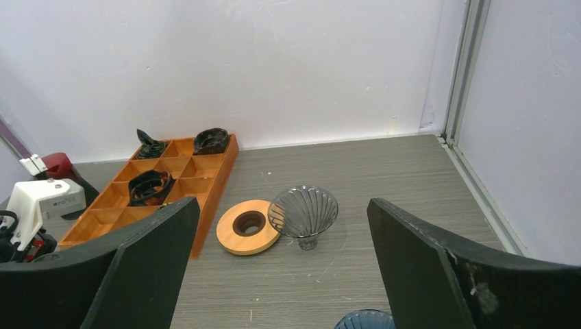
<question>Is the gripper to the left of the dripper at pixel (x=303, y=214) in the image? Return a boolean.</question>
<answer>true</answer>
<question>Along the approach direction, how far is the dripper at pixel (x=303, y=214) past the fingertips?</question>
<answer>18.5 centimeters</answer>
